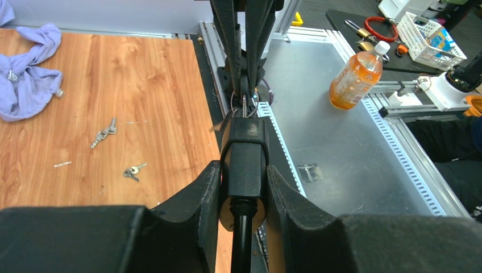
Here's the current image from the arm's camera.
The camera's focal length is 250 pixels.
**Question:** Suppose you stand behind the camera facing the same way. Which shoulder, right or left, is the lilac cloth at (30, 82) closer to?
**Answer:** Left

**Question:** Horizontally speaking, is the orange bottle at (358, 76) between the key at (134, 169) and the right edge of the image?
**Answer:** Yes

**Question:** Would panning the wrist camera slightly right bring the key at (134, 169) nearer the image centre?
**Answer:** No

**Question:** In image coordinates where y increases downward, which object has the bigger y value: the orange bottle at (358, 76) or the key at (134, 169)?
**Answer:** The key

